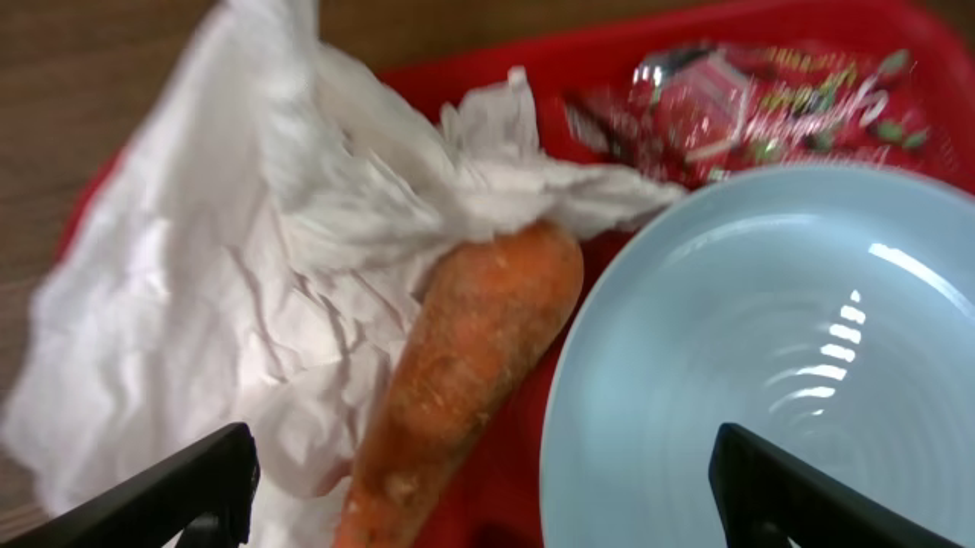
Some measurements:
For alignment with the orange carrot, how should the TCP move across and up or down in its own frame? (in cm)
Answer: 0.5 cm to the right / 1.7 cm up
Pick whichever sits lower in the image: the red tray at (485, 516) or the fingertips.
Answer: the red tray at (485, 516)
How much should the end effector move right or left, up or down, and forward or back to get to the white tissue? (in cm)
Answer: 7.2 cm to the left / 0.4 cm up / 4.7 cm forward
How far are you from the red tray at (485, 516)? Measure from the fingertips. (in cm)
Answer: 6.4 cm
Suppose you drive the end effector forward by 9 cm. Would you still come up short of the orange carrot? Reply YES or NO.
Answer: NO
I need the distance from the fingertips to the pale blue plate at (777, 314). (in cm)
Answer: 11.9 cm
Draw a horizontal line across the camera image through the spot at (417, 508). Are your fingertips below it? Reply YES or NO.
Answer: NO
